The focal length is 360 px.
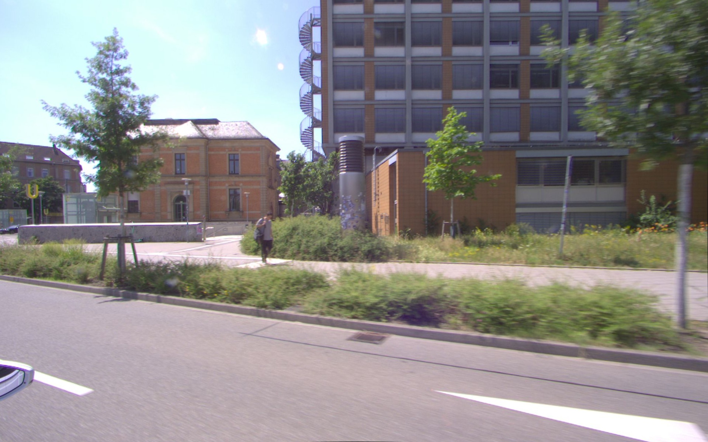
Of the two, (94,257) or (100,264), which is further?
(94,257)

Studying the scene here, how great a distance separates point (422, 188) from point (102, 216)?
32.3 m

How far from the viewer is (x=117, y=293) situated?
8.13 metres

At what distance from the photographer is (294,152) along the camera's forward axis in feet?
65.5

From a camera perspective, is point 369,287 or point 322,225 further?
point 322,225

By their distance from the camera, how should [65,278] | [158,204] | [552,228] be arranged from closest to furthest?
[65,278]
[552,228]
[158,204]

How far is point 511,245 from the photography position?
41.3ft

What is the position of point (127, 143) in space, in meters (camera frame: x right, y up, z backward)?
(-5.99, 2.15, -9.58)

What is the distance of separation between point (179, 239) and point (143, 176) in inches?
672

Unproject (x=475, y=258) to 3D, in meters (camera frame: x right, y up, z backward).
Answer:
(3.94, -0.95, -11.84)

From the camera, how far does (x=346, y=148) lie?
13.1m

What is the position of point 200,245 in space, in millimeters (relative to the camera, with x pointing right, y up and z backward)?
(-9430, -1059, -22100)

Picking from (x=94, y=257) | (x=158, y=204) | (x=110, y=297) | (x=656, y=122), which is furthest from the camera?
(x=158, y=204)

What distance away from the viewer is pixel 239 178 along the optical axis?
43643 millimetres

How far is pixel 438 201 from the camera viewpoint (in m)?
19.8

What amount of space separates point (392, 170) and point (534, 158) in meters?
7.90

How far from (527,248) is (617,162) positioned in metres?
11.6

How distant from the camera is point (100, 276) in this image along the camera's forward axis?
403 inches

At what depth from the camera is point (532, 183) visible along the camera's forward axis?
1963 cm

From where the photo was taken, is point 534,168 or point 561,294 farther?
point 534,168

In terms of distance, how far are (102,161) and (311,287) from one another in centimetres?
658

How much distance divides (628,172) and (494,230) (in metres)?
7.58

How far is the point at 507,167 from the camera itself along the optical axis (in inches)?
768
